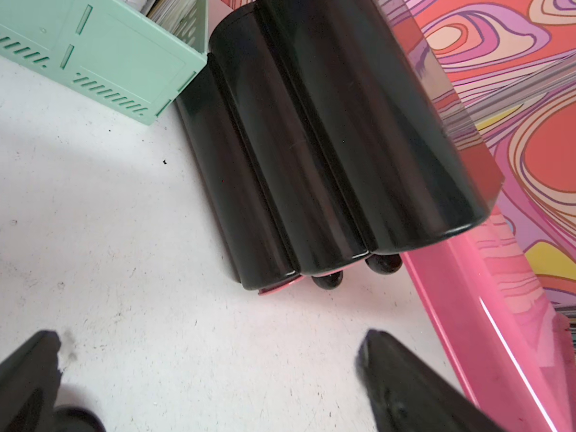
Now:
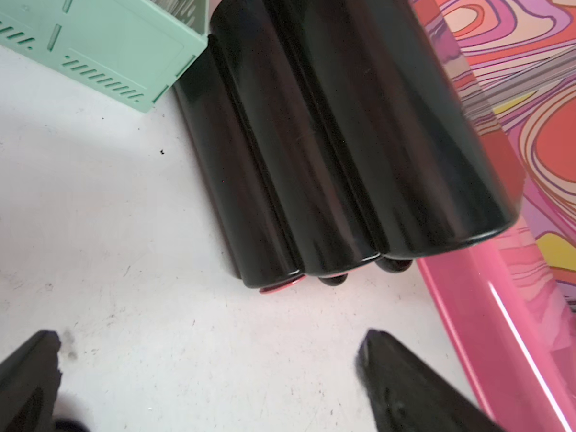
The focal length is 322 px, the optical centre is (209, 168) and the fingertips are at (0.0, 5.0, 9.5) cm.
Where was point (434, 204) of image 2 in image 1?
[414, 203]
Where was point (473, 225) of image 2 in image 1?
[449, 220]
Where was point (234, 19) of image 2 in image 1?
[231, 39]
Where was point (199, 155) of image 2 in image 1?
[199, 164]
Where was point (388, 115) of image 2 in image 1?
[372, 124]
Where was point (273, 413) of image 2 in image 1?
[273, 413]
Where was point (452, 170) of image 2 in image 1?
[429, 172]
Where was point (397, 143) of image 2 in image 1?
[381, 149]
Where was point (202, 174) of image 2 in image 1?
[203, 182]
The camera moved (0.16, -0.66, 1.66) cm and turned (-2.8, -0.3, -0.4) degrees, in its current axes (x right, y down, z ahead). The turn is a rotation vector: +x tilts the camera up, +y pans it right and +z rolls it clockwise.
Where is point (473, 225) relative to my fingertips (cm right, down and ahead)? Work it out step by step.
Match in image 1: (449, 220)
Lens distortion: small
With the camera's turn undone = (449, 220) rotated by (2.8, 0.3, 0.4) degrees = (450, 206)
Shift in x = 450 - 473 = -23 px
Pixels from centre = 450 - 209 = 241 px
Depth = (focal length * move right - pixels from centre * move ahead) / shift = (322 * 0.16 - 241 * 1.66) / (-23) = (51.52 - 400.06) / (-23) = -348.54 / (-23) = 15.2 cm
Right of the camera ≈ 12.5 cm
Down from the camera ≈ 2.5 cm
From the fingertips = (right, down, depth) - fingertips = (12.5, 2.5, 15.2) - (0.0, 5.0, 9.5) = (12.5, -2.5, 5.7) cm
Would the fingertips close on that exact spot? no
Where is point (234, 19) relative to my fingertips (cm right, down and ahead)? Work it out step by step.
Match in image 1: (231, 39)
Lens distortion: small
With the camera's turn undone = (231, 39) rotated by (2.8, 0.3, 0.4) degrees = (234, 20)
Shift in y = 20 - 19 = 1 px, too small to triangulate
Estimated depth ≈ 23.1 cm
Right of the camera ≈ 1.8 cm
Down from the camera ≈ -10.0 cm
From the fingertips = (right, down, depth) - fingertips = (1.8, -10.0, 23.1) - (0.0, 5.0, 9.5) = (1.8, -15.0, 13.6) cm
Would the fingertips close on that exact spot? no
